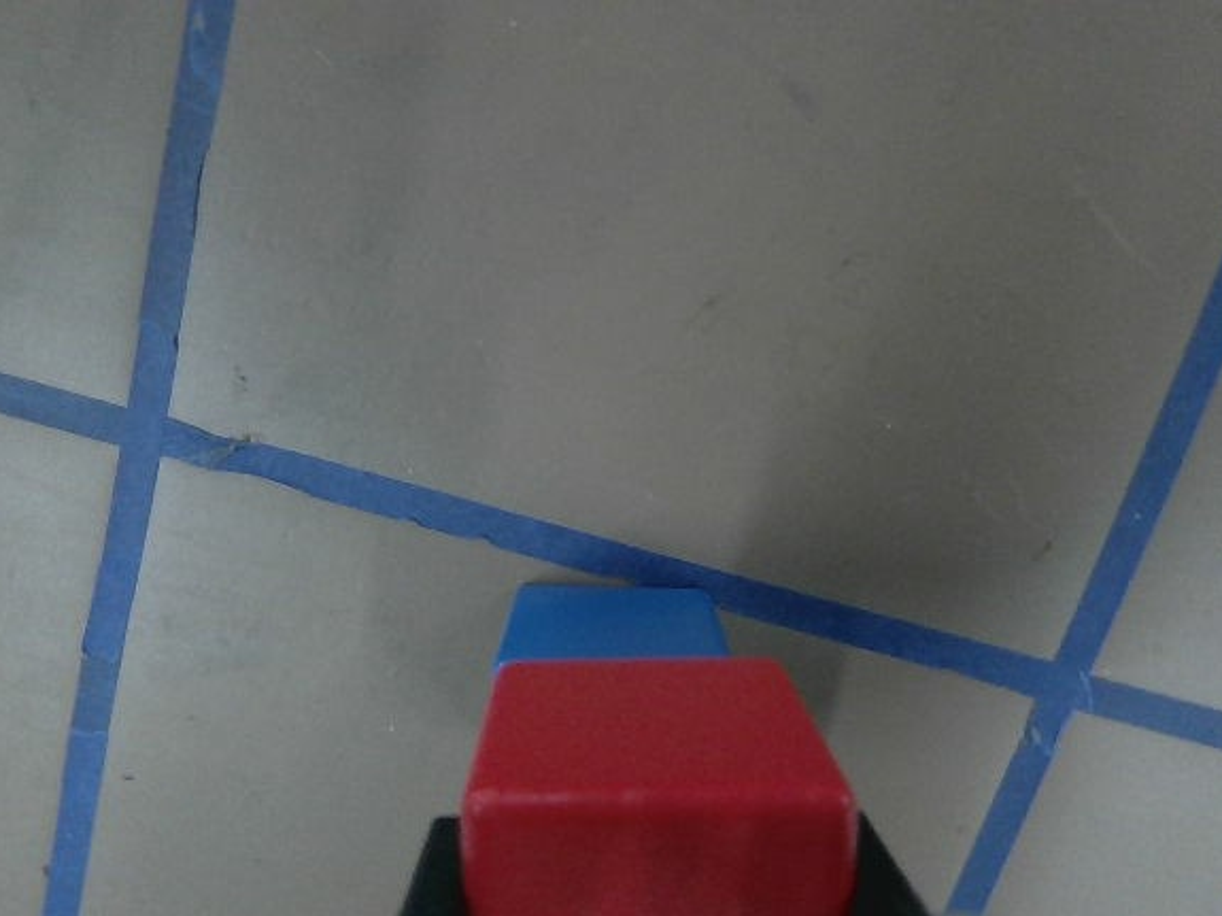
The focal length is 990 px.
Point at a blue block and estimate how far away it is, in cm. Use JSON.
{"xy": [606, 630], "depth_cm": 21.8}
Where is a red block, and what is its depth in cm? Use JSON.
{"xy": [655, 840], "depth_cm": 12.8}
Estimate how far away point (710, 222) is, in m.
0.225
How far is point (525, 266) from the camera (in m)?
0.229
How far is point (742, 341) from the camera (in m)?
0.232
